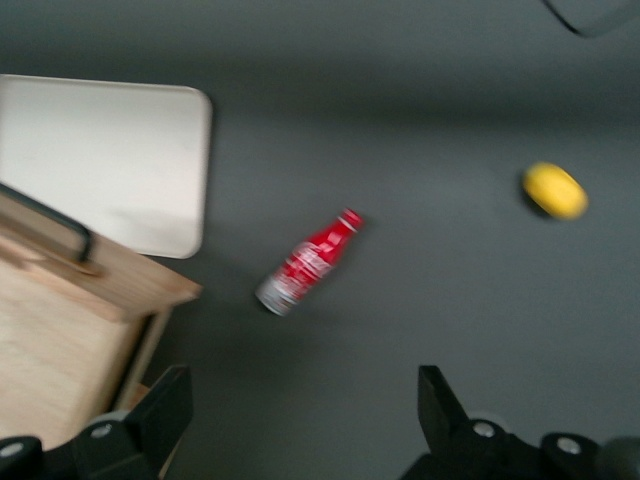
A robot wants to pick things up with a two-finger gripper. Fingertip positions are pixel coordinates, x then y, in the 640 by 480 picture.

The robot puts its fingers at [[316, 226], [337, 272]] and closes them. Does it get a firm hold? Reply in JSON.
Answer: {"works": true}

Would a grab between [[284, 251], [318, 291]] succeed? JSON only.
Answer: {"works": true}

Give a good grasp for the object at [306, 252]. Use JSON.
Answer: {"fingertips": [[295, 243], [329, 277]]}

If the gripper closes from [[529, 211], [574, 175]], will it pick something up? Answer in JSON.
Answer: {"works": true}

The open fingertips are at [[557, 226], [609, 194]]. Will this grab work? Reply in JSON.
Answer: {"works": false, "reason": "slips"}

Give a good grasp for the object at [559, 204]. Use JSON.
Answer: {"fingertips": [[529, 208], [570, 173]]}

